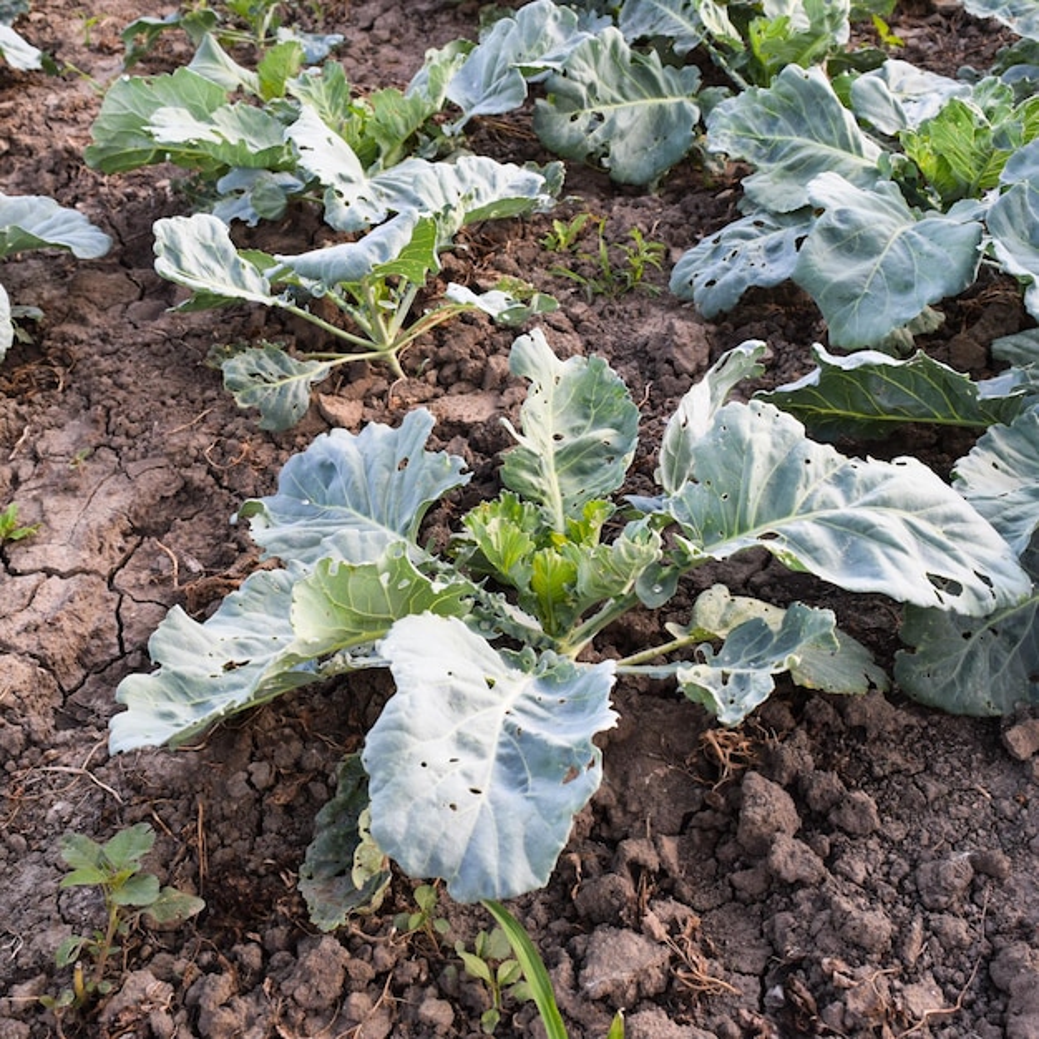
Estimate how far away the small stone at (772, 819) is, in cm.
124.3
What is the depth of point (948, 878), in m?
1.205
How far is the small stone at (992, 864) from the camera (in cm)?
121.1
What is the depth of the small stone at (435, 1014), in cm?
117.8
